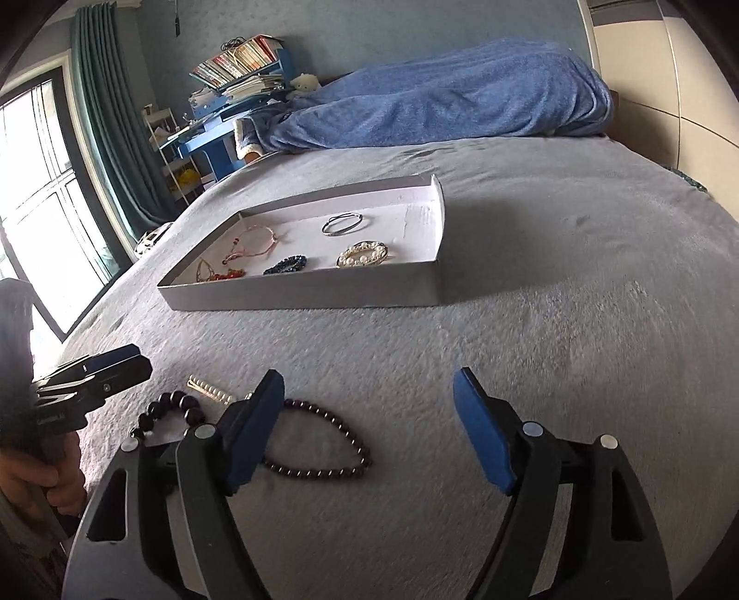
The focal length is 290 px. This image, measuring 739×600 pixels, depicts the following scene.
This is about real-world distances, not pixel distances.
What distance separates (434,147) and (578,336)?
639 mm

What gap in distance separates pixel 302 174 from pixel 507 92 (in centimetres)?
68.7

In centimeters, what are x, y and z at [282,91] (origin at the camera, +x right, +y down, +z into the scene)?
(-46.8, -118.4, 121.3)

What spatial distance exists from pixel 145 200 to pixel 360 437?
2.204m

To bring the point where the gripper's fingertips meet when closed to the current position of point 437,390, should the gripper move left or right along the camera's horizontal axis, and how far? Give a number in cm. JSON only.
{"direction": "right", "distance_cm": 3.7}

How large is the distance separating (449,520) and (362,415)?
0.234ft

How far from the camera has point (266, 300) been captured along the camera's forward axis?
0.728ft

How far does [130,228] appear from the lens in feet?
4.617

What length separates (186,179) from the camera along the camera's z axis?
5.808 ft

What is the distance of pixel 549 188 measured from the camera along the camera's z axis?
1.041ft

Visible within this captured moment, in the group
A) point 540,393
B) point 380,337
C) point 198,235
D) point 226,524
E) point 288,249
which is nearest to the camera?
point 226,524

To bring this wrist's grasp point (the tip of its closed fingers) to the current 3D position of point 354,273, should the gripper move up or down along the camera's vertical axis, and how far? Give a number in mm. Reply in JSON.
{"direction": "up", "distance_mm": 56}

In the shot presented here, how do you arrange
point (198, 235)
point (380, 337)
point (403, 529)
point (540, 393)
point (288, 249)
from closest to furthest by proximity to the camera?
point (403, 529) → point (540, 393) → point (380, 337) → point (288, 249) → point (198, 235)

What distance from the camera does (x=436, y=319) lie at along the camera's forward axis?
0.184m

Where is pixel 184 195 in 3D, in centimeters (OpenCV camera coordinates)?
(-142.9, -84.8, 178.2)

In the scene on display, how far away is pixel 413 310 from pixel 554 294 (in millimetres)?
105

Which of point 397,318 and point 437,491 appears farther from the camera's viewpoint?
point 397,318

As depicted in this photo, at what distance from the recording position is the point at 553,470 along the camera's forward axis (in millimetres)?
52

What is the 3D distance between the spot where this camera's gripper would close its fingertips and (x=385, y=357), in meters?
0.041

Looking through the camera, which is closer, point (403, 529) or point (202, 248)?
point (403, 529)

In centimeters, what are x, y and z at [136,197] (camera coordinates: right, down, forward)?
(-159.2, -73.3, 138.6)

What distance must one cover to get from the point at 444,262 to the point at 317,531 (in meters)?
0.211

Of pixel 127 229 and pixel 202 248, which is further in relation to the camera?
pixel 127 229

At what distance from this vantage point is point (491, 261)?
0.218m

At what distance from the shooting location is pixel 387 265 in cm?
17.6

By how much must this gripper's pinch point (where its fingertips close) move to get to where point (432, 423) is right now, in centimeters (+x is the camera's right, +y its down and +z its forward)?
(3.1, 2.3, 0.0)

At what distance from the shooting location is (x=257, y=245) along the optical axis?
1.140 feet
